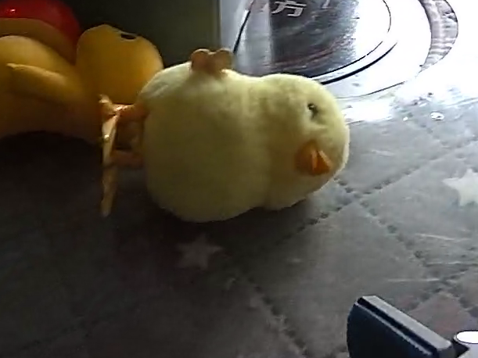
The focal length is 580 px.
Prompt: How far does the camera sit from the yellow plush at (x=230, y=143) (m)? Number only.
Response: 0.184

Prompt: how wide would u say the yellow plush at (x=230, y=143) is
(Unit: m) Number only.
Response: 0.071

